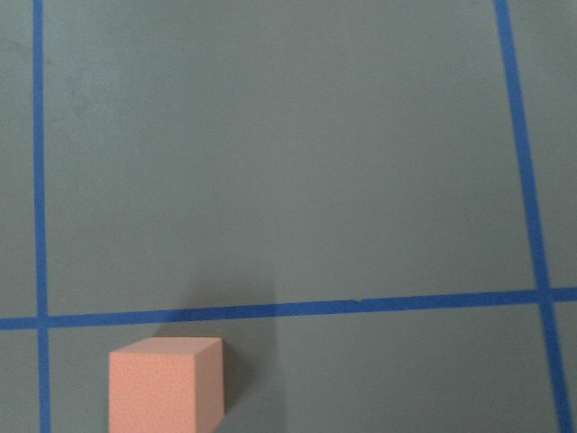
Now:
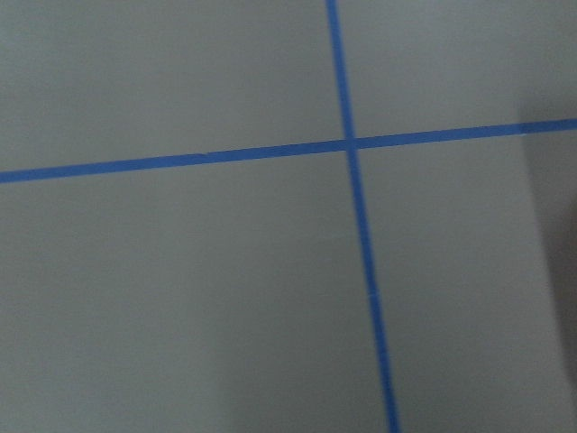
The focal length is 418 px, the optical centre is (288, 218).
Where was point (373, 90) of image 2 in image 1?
[573, 228]
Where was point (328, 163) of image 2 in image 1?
[515, 319]
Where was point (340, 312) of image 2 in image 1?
out of view
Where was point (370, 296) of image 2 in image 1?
out of view
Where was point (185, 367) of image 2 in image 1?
out of view
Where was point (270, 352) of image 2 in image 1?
out of view
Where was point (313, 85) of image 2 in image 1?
[494, 221]
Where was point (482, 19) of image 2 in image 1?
out of view
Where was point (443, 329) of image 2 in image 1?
out of view
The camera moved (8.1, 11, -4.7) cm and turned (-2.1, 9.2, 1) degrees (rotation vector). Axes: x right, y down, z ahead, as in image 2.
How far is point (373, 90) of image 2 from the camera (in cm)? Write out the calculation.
In image 1: (573, 228)
Lens distortion: small
Without the rotation = (573, 228) rotated by (2.1, -9.2, -1) degrees = (484, 208)
Shift in y = 208 - 90 = 118 px
Pixels from centre = 208 - 218 = -10 px
Depth = (focal length × move down - pixels from centre × move ahead) / shift = (418 × 11 - (-10) × (-4.7)) / 118 = (4598 - 47) / 118 = 4551 / 118 = 38.6 cm
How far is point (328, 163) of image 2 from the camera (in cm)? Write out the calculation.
In image 1: (515, 319)
Lens distortion: small
Without the rotation = (515, 319) rotated by (2.1, -9.2, -1) degrees = (435, 293)
Shift in y = 293 - 163 = 130 px
Pixels from centre = 293 - 218 = 75 px
Depth = (focal length × move down - pixels from centre × move ahead) / shift = (418 × 11 - 75 × (-4.7)) / 130 = (4598 - (-352.5)) / 130 = 4950.5 / 130 = 38.1 cm
